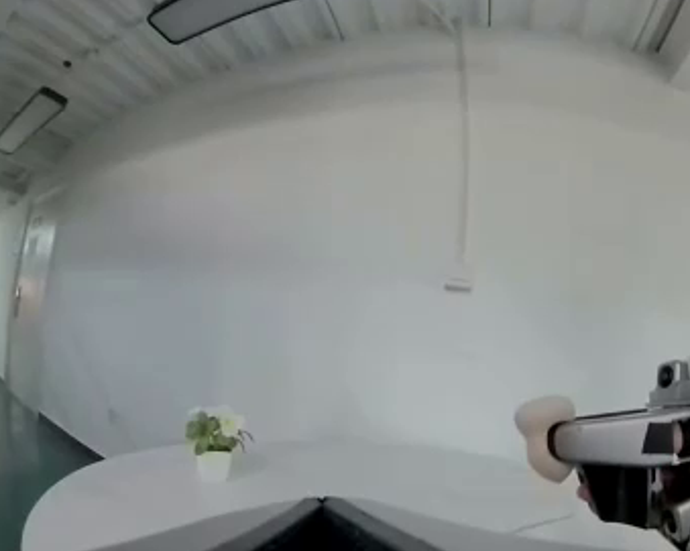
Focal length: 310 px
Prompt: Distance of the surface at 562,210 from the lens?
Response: roughly 1023 millimetres

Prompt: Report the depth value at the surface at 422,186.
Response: roughly 1206 millimetres

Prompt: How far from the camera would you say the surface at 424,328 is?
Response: roughly 1064 millimetres

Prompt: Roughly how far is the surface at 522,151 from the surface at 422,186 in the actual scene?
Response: roughly 417 millimetres

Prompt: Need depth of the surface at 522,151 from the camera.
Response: roughly 1123 millimetres

